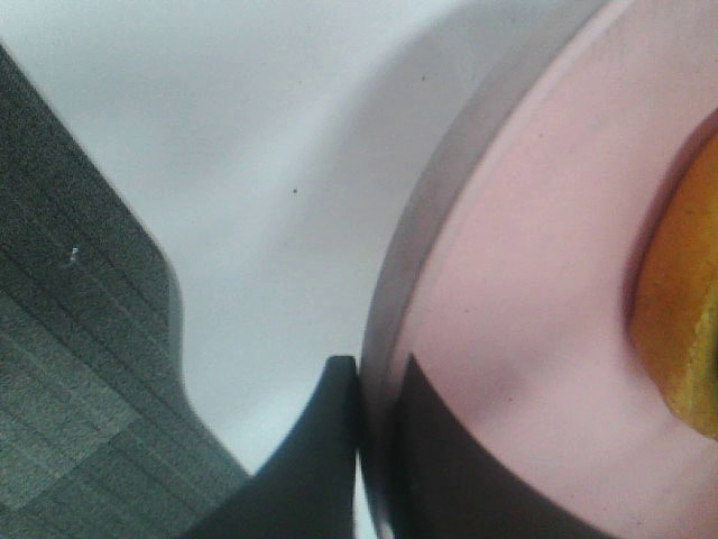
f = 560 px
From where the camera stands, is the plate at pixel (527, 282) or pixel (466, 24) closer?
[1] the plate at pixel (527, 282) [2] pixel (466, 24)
[1] the plate at pixel (527, 282)
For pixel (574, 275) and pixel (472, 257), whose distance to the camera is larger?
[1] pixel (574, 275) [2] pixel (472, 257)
[1] pixel (574, 275)
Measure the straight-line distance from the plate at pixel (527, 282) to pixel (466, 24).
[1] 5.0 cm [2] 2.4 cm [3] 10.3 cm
[3] 10.3 cm
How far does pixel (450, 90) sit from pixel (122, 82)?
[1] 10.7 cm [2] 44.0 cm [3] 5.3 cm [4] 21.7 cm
[1] 10.7 cm
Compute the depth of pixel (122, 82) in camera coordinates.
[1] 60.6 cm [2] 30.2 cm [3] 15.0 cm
[3] 15.0 cm
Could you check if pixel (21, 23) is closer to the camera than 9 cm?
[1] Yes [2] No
[2] No
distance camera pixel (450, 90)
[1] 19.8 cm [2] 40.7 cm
[1] 19.8 cm
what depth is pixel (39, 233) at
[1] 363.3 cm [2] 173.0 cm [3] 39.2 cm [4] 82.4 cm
[4] 82.4 cm
